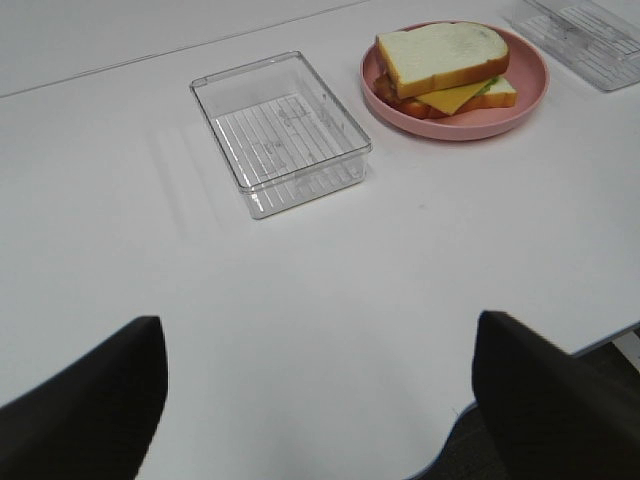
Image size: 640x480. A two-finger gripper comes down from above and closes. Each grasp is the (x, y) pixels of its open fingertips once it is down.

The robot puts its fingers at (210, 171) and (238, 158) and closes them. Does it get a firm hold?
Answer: Yes

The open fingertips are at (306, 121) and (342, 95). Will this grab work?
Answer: Yes

